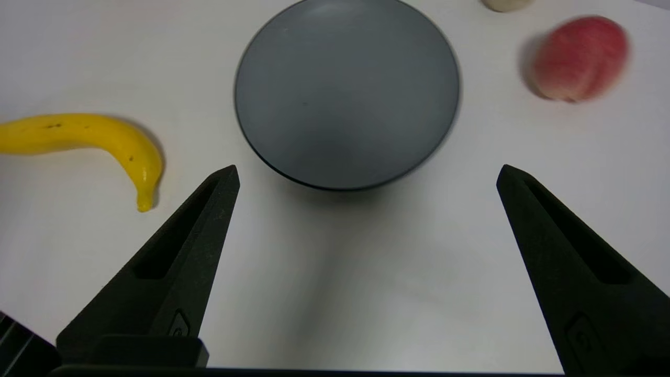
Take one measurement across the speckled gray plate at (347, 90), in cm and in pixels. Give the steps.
Actual size ~ 23.2 cm
Edges: (234, 95), (458, 95)
Size in pixels = 458 - 234 = 224 px
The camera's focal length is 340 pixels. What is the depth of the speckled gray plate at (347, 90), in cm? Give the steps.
Distance from the camera = focal length * actual size / size in pixels = 340 * 23.2 / 224 = 35.2 cm
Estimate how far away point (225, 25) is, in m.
0.420
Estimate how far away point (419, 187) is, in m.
0.342
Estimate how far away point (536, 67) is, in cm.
34.8
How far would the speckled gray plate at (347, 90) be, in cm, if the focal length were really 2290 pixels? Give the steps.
Distance from the camera = focal length * actual size / size in pixels = 2290 * 23.2 / 224 = 237.2 cm
